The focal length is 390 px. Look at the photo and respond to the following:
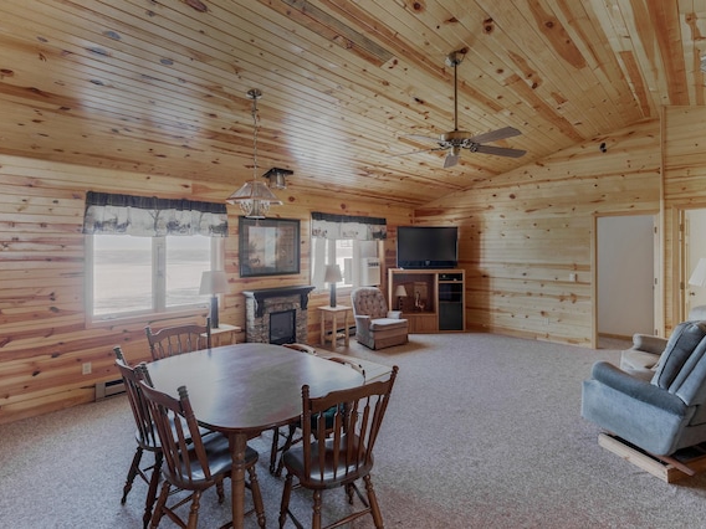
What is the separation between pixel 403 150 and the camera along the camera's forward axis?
517 cm

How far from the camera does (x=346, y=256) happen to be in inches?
282

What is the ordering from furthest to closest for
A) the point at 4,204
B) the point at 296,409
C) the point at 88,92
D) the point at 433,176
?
the point at 433,176 > the point at 4,204 > the point at 88,92 > the point at 296,409

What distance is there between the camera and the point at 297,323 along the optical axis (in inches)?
232

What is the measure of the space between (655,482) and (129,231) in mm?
5185

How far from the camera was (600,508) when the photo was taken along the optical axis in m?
2.27

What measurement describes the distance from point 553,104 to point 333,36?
304 centimetres

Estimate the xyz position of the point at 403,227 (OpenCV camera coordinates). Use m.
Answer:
(0.96, -0.69, 7.30)

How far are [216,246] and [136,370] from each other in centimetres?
341

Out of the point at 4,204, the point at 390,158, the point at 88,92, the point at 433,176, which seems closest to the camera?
the point at 88,92

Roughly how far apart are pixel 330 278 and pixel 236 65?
3.67 meters

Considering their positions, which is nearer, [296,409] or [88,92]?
[296,409]

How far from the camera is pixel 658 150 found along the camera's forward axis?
529cm

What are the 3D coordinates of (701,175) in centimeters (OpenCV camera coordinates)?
(456, -116, 488)

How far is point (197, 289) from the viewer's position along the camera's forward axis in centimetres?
514

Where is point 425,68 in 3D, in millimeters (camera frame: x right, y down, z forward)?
(654, -1749, 3442)

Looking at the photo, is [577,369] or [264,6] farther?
[577,369]

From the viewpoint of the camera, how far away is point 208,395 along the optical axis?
88.3 inches

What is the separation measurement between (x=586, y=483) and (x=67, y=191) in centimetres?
512

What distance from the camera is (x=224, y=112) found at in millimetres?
3620

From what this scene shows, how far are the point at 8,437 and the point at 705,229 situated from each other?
8.62 metres

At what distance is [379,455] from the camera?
2.92 m

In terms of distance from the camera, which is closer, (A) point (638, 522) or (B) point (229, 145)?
(A) point (638, 522)
